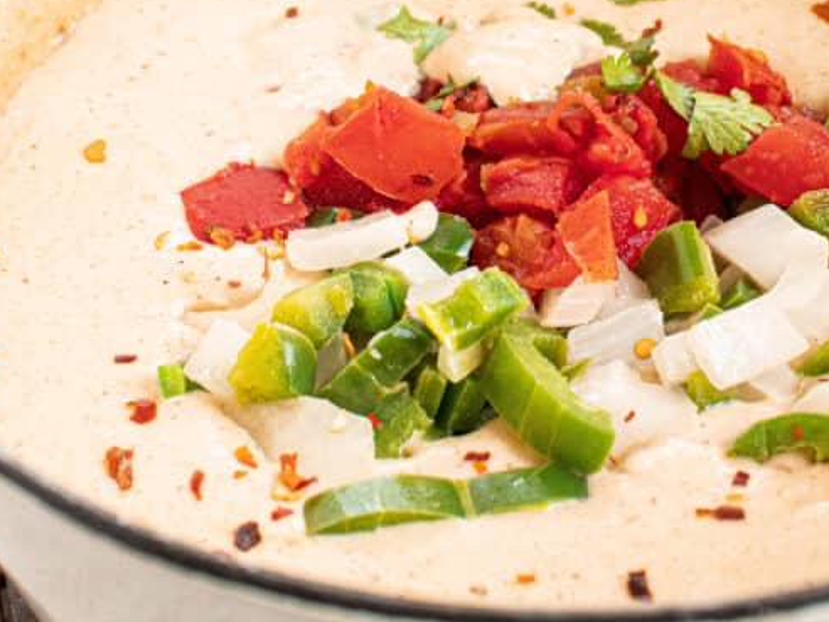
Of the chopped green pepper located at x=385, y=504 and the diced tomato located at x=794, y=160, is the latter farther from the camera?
yes
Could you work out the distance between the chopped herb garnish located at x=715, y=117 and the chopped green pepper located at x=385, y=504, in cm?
9.3 cm
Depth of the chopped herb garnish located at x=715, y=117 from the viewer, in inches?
17.2 in
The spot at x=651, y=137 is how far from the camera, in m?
0.440 m
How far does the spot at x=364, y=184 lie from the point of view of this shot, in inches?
17.3 in
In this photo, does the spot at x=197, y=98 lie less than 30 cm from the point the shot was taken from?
no
